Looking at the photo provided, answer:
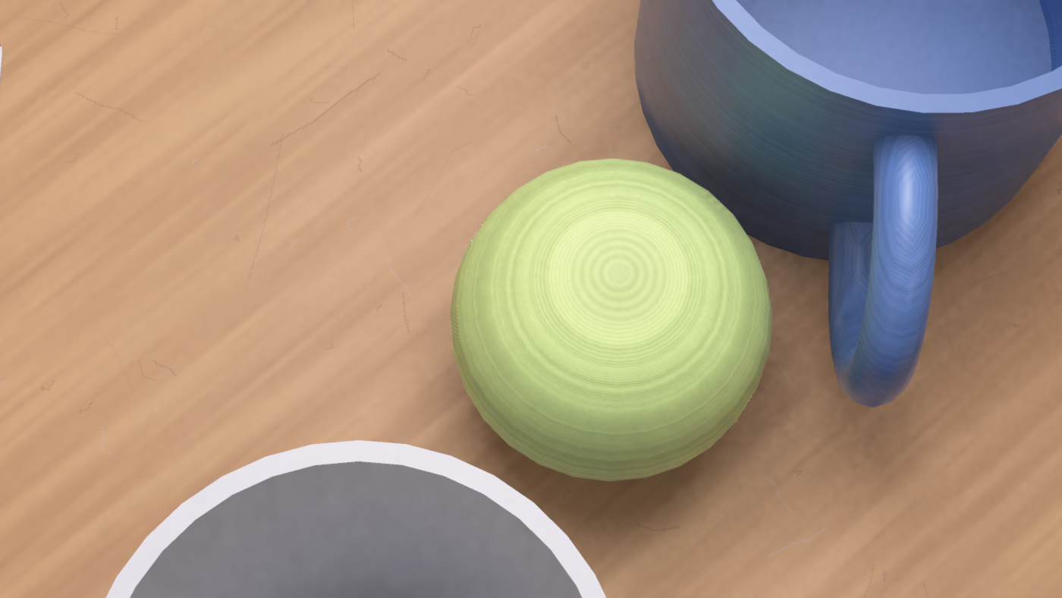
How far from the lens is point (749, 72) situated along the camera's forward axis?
11.92 inches

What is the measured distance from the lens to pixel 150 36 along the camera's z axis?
374 mm

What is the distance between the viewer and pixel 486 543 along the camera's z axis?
28.9 centimetres

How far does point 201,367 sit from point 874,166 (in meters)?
0.130

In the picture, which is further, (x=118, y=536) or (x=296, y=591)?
(x=118, y=536)

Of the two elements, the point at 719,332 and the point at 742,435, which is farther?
the point at 742,435

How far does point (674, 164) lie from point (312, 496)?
4.48 inches

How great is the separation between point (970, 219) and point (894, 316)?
63 mm

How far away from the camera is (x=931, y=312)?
14.17 inches

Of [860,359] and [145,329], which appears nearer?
[860,359]

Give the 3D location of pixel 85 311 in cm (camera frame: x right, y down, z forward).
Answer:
(-8.2, 0.2, 35.9)

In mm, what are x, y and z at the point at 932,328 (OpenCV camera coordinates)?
(74, 6, 359)

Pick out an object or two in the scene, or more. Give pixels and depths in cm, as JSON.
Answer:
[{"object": "mug", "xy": [840, 130], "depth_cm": 30.4}]

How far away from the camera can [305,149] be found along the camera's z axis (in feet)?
1.207

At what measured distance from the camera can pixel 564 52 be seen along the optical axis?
374 millimetres

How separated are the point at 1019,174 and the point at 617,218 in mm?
77

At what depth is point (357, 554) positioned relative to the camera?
31.0 cm

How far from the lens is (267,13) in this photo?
0.376 metres
